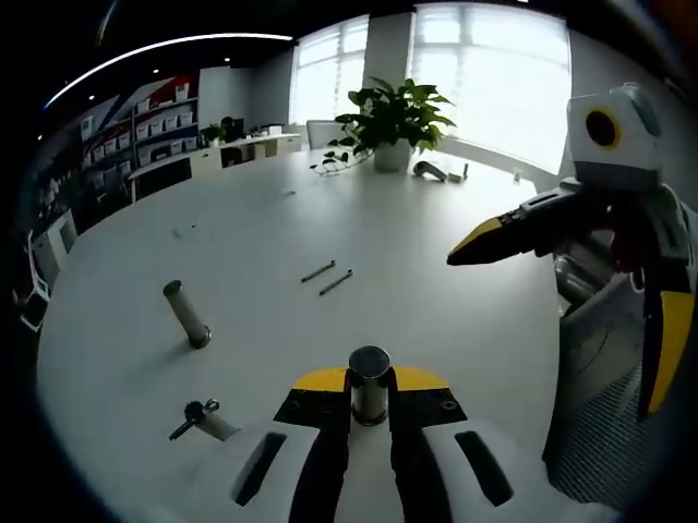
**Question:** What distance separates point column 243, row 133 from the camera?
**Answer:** 2728 millimeters.

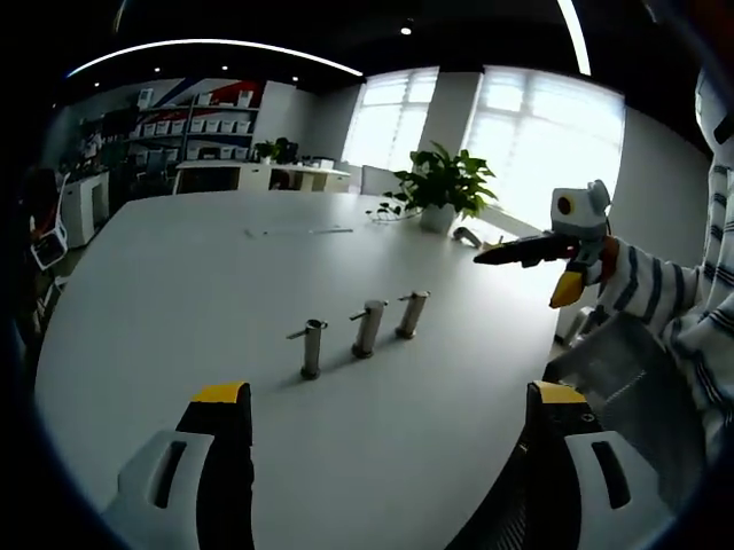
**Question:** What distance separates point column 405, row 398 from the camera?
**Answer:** 218 millimeters.

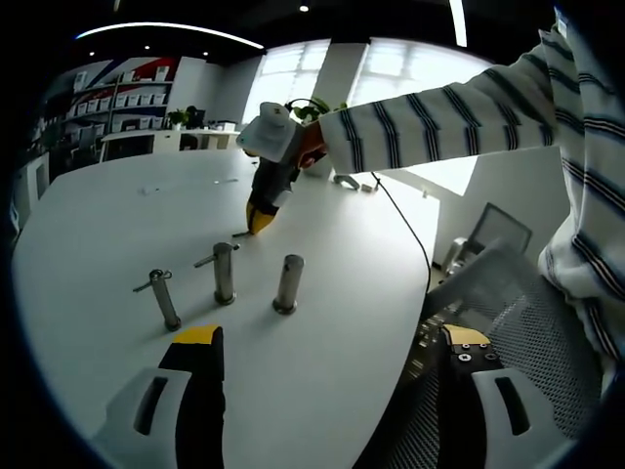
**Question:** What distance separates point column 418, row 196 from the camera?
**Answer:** 1372 millimeters.

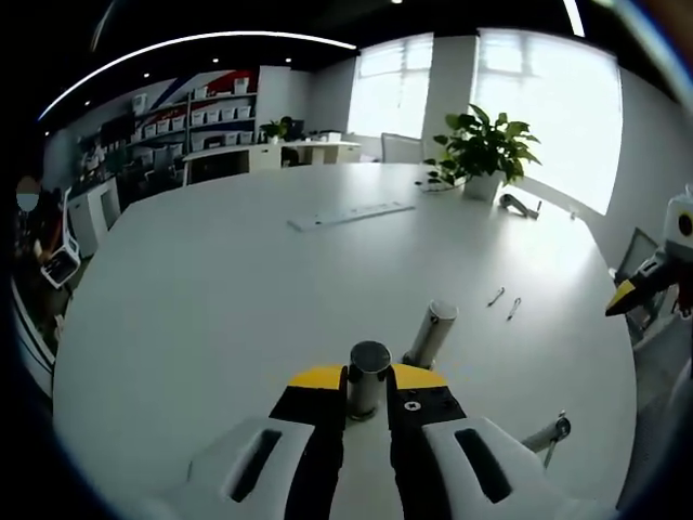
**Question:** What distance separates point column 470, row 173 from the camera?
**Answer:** 630 millimeters.

